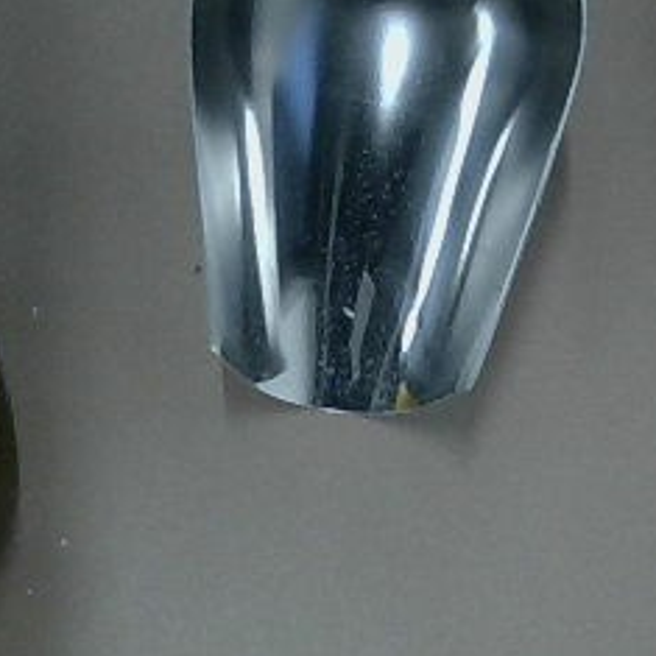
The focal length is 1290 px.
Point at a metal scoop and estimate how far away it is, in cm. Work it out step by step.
Position in the image: (381, 121)
Endpoints: (194, 60), (579, 60)
Size in pixels = 579 - 194 = 385 px
True size ≈ 9.6 cm
Depth = focal length × true size / size in pixels = 1290 × 9.6 / 385 = 32.2 cm
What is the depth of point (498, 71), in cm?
32.5
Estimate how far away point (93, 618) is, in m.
0.361
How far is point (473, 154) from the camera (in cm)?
33.0
